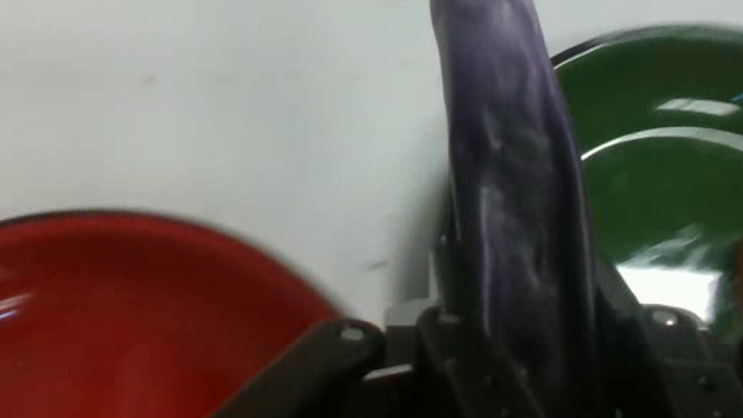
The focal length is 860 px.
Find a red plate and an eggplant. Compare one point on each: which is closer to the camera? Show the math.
Red plate: at (107, 323), depth ≈ 31.5 cm
Eggplant: at (514, 194), depth ≈ 15.9 cm
Depths: 15.9 < 31.5
Closer to the camera: eggplant
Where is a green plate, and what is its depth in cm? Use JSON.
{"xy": [663, 96], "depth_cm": 37.1}
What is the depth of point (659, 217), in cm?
35.4
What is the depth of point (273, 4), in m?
0.395
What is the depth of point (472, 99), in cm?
16.5
